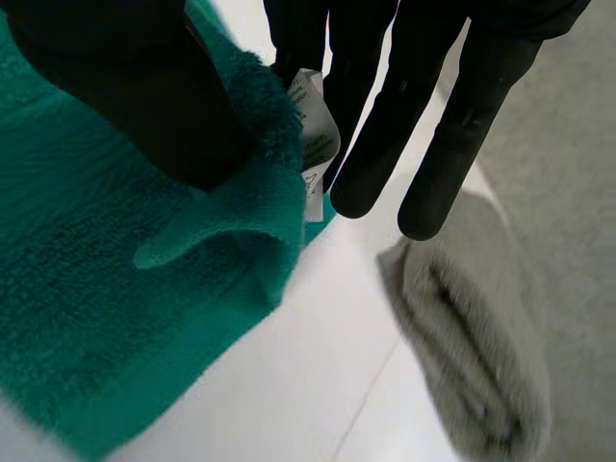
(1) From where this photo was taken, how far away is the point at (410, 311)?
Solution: 27.3 centimetres
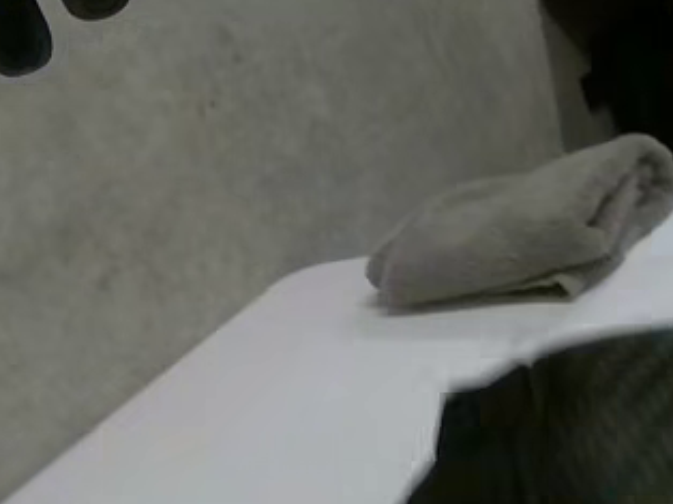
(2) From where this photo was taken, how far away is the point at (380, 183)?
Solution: 116.3 centimetres
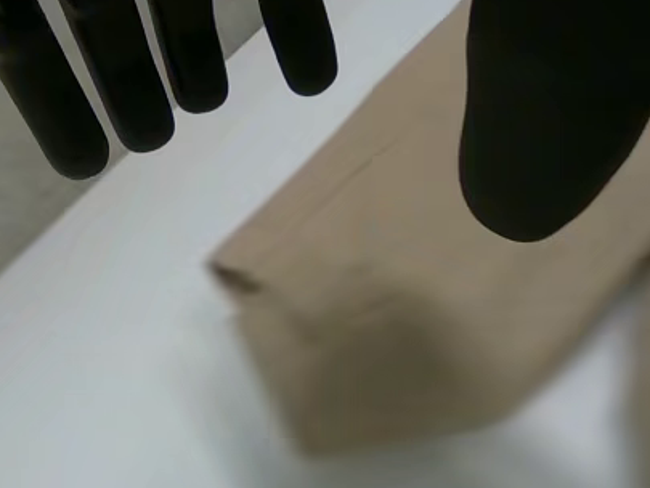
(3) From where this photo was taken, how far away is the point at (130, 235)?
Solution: 51.7 centimetres
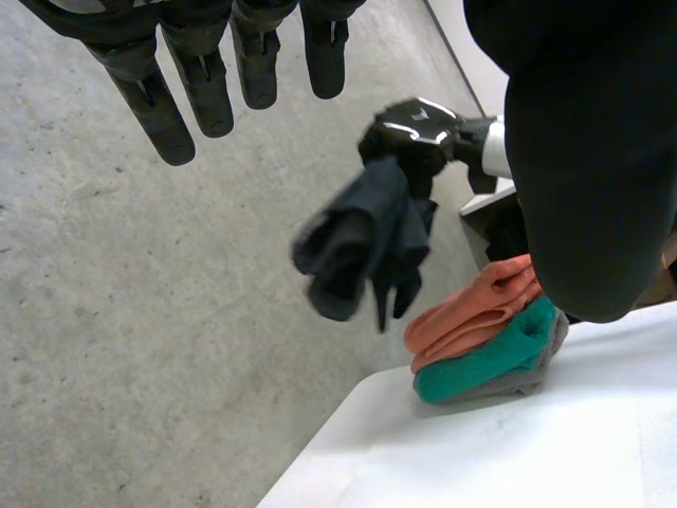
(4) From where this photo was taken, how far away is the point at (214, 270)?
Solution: 76.7 centimetres
